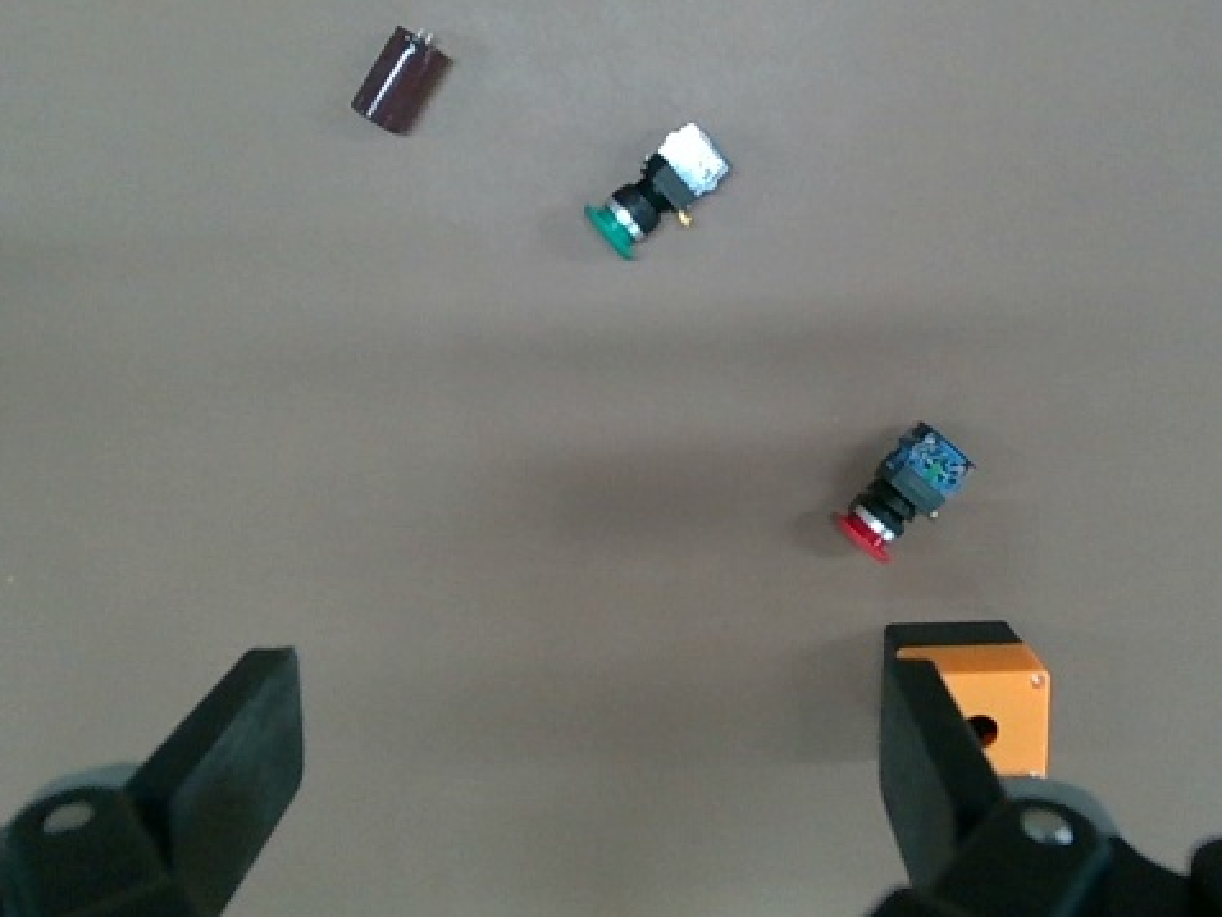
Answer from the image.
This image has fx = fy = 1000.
(1) How long do you think the small dark component near (398, 83) is? Report lengths in cm. Digits only.
Solution: 5.6
(2) Give your best guess for how wide the small dark component near (398, 83) is. Report lengths in cm. Digits only.
Solution: 3.3
